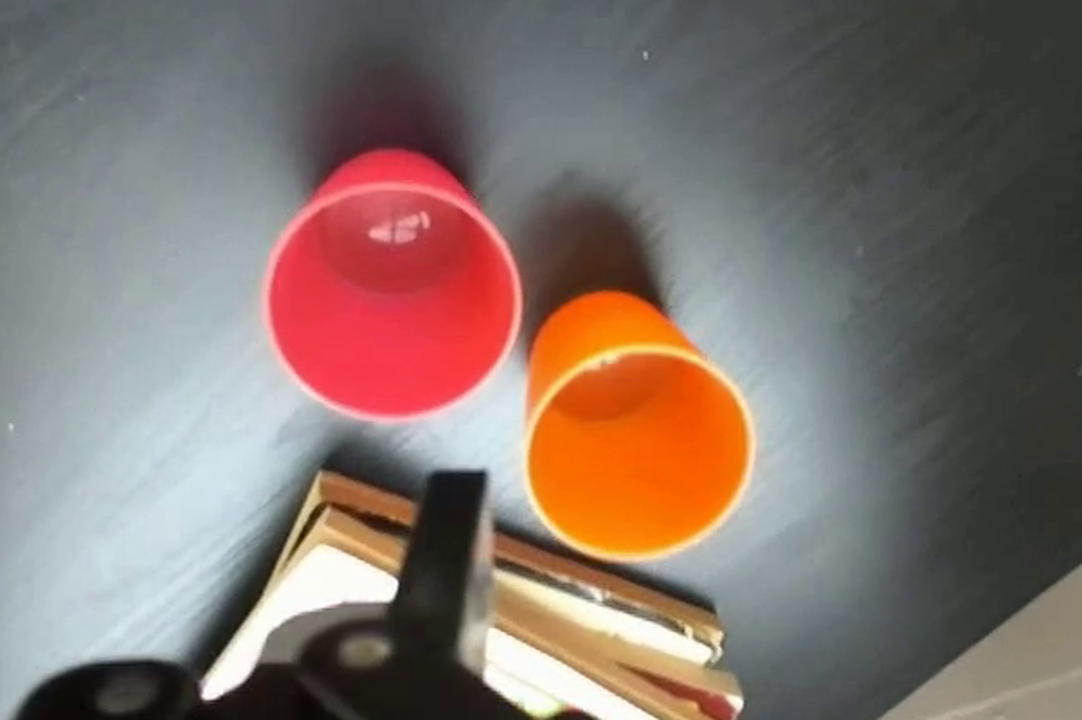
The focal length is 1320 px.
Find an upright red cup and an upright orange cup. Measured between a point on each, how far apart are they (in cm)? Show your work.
Upright red cup: at (389, 305), depth ≈ 47.4 cm
Upright orange cup: at (640, 450), depth ≈ 47.7 cm
Offset across the image ≈ 10.4 cm
Depth offset = 47.7 − 47.4 = 0.3 cm
Total distance = √(offset across the image² + depth offset²) = √(10.4² + 0.3²) = 10.4 cm
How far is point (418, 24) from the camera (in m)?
0.450
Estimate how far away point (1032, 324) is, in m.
0.525
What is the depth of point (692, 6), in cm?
46.0
